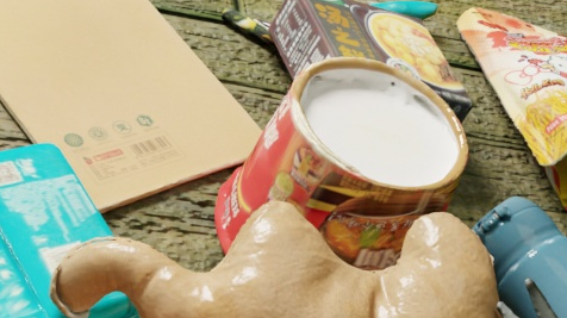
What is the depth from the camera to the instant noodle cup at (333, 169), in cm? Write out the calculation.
Edges: (222, 186), (458, 184)
Actual size parallel to the image plane ≈ 14.0 cm
Size in the image = √((458 − 222)² + (186 − 184)²) = 236 px
Focal length ≈ 1090 px
Distance from the camera = focal length × actual size / size in the image = 1090 × 14.0 / 236 = 64.7 cm
